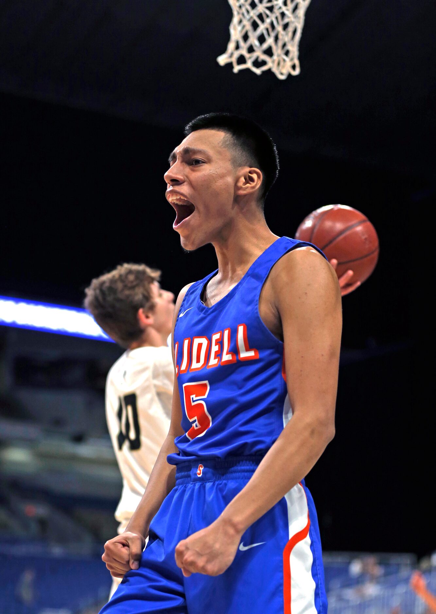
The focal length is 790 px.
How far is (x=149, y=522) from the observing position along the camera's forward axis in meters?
1.94

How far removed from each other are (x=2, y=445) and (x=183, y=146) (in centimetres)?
933

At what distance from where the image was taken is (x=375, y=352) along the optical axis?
926cm

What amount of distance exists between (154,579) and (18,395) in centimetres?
881

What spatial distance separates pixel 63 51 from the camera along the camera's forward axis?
651cm

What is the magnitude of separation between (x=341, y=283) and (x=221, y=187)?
6.01 ft

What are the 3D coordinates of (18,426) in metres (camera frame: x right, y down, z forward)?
(-2.63, 1.57, 10.46)

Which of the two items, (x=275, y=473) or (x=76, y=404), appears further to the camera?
(x=76, y=404)

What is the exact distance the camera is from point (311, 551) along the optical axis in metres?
1.69

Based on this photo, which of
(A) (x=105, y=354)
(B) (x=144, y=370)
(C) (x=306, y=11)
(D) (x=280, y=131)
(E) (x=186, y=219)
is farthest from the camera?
(A) (x=105, y=354)

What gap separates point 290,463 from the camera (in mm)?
1569

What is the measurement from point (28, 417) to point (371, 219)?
16.7 feet

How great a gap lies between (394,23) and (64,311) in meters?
4.25

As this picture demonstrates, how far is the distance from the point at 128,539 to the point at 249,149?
3.27 feet

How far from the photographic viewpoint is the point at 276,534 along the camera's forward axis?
1644 mm

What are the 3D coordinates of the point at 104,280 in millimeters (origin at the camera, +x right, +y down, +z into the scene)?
(-558, -129, 3893)

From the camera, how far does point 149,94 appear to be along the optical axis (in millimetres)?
7086

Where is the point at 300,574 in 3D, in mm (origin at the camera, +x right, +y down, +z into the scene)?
(169, 550, 1629)

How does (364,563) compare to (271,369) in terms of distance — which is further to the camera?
(364,563)

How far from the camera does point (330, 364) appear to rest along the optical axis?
166 centimetres

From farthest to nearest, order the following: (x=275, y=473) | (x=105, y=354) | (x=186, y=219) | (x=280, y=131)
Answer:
(x=105, y=354) → (x=280, y=131) → (x=186, y=219) → (x=275, y=473)

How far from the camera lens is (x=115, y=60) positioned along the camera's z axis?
6.66 m

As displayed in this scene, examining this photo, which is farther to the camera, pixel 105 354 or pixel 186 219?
pixel 105 354
